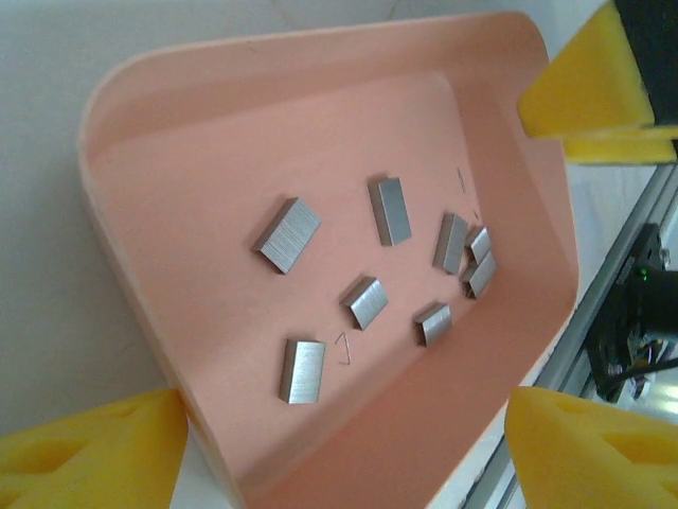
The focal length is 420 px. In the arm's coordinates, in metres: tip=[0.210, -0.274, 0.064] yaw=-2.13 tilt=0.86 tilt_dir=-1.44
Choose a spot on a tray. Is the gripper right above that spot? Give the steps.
Tray: at (213, 138)
Going straight down, the gripper lands at: (250, 375)
Offset right in the image ≈ -0.013 m
Offset up in the image ≈ 0.070 m
Image right, in the arm's axes = (cos(yaw), sin(yaw)) = (cos(-2.13), sin(-2.13)) = (-0.531, -0.848)
Image up, in the arm's axes = (-sin(yaw), cos(yaw)) = (0.848, -0.531)
Move = offset right × image right + offset up × image up = -0.013 × (-0.531, -0.848) + 0.070 × (0.848, -0.531) = (0.066, -0.026) m
Target = tip + move = (0.210, -0.274) + (0.066, -0.026) = (0.276, -0.300) m
Distance to move = √(0.066² + (-0.026)²) = 0.071 m
Lined up (within 0.02 m)? 0.071 ≥ 0.02, so no
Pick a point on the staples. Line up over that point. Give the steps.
Staples: at (393, 209)
Going straight down, the gripper lands at: (250, 375)
Offset right in the image ≈ 0.060 m
Offset up in the image ≈ 0.055 m
Image right, in the arm's axes = (cos(yaw), sin(yaw)) = (cos(-2.13), sin(-2.13)) = (-0.531, -0.848)
Image up, in the arm's axes = (-sin(yaw), cos(yaw)) = (0.848, -0.531)
Move = offset right × image right + offset up × image up = 0.060 × (-0.531, -0.848) + 0.055 × (0.848, -0.531) = (0.015, -0.080) m
Target = tip + move = (0.210, -0.274) + (0.015, -0.080) = (0.225, -0.354) m
Distance to move = √(0.015² + (-0.080)²) = 0.081 m
Lined up to begin with (within 0.02 m)? 0.081 ≥ 0.02, so no
